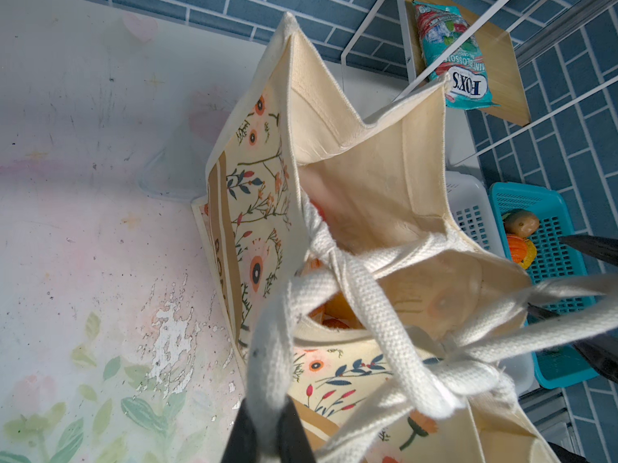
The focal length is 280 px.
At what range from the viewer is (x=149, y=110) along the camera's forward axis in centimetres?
40.0

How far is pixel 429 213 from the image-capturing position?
19.6 centimetres

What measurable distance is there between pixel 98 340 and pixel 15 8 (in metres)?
0.45

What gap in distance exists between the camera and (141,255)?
345 mm

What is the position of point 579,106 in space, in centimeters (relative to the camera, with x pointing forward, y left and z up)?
(72.5, -57.4, 25.0)

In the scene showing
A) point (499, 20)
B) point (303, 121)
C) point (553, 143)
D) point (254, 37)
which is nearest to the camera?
point (303, 121)

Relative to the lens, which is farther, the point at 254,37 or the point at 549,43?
the point at 549,43

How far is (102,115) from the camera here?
0.36m

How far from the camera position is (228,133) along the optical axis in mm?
240

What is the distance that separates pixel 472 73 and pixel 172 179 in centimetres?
48.1

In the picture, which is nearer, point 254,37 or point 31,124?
point 31,124

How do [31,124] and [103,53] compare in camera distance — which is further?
[103,53]

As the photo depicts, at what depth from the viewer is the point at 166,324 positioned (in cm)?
34.0

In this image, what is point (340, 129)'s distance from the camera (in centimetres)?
19.3

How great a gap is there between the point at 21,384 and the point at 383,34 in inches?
31.87

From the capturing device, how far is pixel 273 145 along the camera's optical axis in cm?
16.5

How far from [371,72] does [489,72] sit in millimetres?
225

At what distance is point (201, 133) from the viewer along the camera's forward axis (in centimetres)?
43.3

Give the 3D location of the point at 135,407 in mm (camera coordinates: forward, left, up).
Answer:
(299, 212, -202)

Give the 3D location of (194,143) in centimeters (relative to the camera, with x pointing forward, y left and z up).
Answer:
(42.2, 18.4, 13.0)

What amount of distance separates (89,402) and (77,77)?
410 mm

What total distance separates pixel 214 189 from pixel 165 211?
16.2cm

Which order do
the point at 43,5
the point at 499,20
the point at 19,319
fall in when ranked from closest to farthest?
1. the point at 19,319
2. the point at 43,5
3. the point at 499,20
